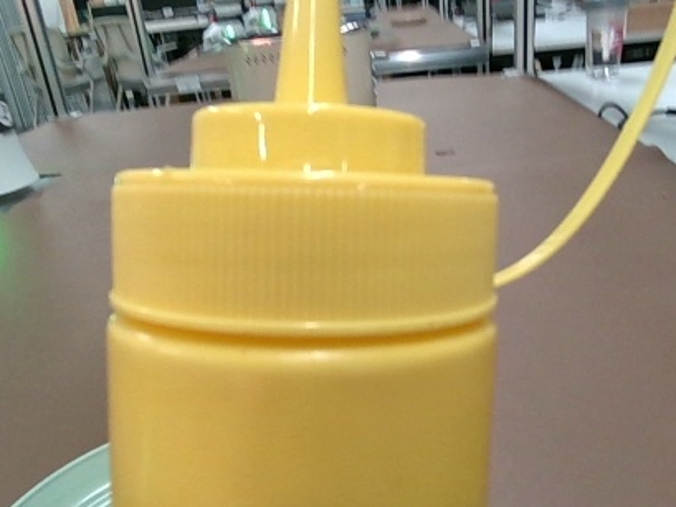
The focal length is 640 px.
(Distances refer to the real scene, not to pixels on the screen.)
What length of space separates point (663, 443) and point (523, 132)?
2.481 ft

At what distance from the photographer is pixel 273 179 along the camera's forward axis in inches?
2.89

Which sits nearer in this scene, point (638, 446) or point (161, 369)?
point (161, 369)

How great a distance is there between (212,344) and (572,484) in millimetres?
321

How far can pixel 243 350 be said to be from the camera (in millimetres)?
74

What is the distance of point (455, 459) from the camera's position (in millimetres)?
82

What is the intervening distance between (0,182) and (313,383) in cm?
104.4

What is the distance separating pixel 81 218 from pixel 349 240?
863 mm

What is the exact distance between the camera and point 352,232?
2.89 inches

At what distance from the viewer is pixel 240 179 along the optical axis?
0.07 m

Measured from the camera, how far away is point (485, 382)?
85mm

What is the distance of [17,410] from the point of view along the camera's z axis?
46.7 cm

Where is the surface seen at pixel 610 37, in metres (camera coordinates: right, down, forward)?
(0.632, -0.501, 1.465)

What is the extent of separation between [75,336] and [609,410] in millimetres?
435

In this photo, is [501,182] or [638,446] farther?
[501,182]

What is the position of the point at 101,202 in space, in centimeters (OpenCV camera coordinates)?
(-33.7, -7.3, 92.9)

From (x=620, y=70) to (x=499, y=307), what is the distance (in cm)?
120.0

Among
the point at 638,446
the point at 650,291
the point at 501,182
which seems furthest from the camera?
the point at 501,182

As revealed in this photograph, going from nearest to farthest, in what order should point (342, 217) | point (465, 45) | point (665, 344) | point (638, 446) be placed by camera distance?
point (342, 217)
point (638, 446)
point (665, 344)
point (465, 45)

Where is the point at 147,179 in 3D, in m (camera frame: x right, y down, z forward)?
(-0.023, -0.009, 0.079)

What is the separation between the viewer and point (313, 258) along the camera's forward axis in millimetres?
73

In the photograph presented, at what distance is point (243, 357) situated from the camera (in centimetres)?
7.4

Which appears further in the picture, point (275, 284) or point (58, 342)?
point (58, 342)
